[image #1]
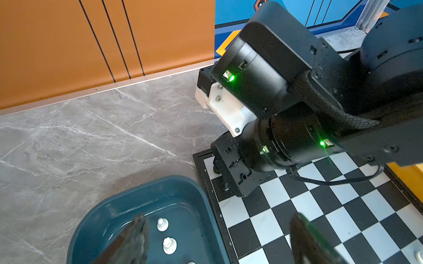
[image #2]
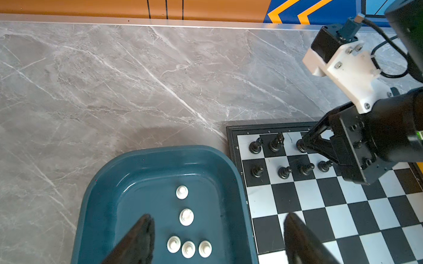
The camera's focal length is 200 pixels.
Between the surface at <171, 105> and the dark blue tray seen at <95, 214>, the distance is 0.173 m.
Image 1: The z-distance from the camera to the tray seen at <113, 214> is 0.298 m.
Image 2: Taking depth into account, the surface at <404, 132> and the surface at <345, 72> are 0.073 m apart.
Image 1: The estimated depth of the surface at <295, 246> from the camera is 0.093 m.
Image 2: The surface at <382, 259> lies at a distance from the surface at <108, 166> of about 0.352 m.
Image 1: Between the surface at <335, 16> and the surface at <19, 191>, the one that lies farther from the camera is the surface at <335, 16>.
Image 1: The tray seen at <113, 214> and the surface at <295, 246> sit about 0.273 m from each other.
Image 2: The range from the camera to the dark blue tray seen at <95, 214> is 0.226 m.
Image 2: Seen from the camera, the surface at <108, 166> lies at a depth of 0.225 m.
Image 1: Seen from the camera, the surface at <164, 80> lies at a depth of 0.496 m.
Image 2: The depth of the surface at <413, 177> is 0.318 m.
